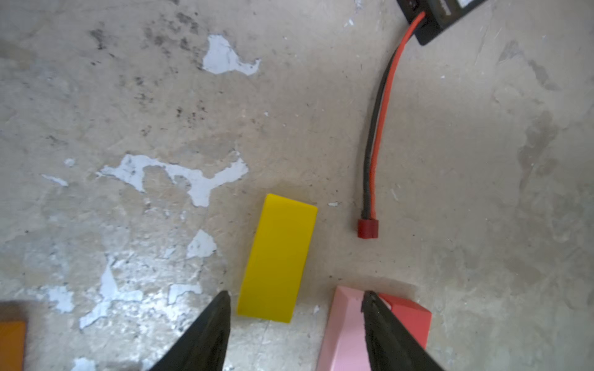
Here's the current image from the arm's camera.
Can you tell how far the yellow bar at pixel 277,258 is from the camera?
10.5 cm.
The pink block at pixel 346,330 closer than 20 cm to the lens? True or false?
True.
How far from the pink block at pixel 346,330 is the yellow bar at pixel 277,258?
5.4 cm.
